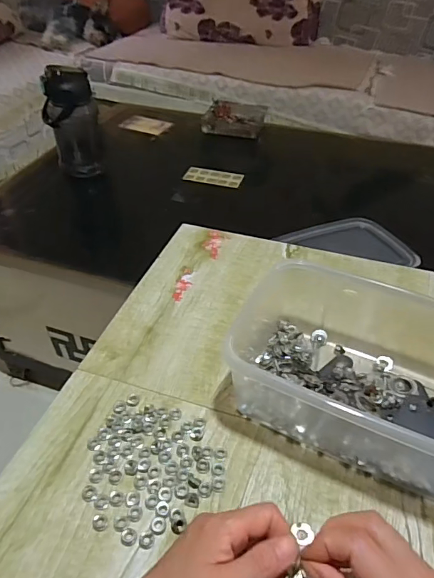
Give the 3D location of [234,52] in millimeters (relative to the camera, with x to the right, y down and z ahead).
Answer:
(66, -909, 1765)

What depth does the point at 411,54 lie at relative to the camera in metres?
1.851

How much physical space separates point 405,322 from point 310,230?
358 millimetres

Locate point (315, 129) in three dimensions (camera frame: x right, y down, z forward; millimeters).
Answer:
(346, -559, 1612)

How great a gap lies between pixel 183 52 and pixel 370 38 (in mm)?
774

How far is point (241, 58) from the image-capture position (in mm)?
1720

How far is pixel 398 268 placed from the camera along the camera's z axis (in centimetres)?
60.9

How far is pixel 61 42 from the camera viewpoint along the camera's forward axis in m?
1.819

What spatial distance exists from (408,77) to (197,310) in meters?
1.573

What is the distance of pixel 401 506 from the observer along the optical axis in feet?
1.225

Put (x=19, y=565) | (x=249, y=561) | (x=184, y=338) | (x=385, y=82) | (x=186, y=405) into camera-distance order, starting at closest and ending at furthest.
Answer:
(x=249, y=561)
(x=19, y=565)
(x=186, y=405)
(x=184, y=338)
(x=385, y=82)

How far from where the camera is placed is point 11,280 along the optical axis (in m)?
1.113

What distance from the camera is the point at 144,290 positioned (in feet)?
1.877

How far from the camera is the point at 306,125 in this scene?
1.605 meters

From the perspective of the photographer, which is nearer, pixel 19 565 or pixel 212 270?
pixel 19 565

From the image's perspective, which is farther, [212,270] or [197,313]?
[212,270]

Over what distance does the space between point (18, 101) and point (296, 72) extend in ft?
3.167

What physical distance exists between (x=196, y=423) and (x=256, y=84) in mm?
1424

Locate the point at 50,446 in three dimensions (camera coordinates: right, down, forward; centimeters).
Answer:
(-15.1, 14.4, 41.0)

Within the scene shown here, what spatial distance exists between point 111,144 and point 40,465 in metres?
0.929

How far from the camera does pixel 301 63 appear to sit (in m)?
1.673

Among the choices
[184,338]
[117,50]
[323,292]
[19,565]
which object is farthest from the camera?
[117,50]

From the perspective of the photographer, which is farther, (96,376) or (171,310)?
(171,310)
